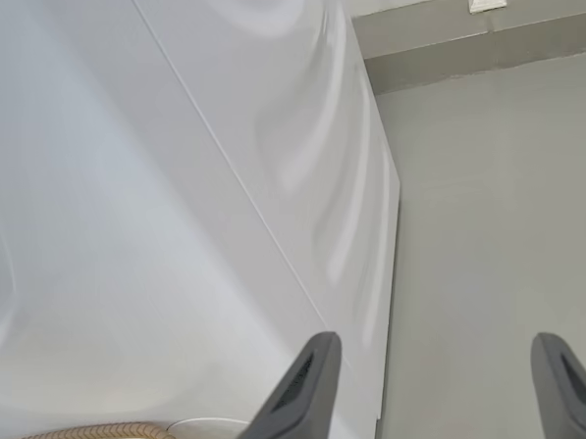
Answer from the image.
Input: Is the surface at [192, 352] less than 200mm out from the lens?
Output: no
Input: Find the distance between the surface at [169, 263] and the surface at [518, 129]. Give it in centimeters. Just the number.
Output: 68.6
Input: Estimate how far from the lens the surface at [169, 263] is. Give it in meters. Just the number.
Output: 0.274
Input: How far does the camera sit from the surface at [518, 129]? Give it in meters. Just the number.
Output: 0.777
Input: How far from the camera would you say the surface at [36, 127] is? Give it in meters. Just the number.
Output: 0.237
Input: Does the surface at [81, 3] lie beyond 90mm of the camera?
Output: yes
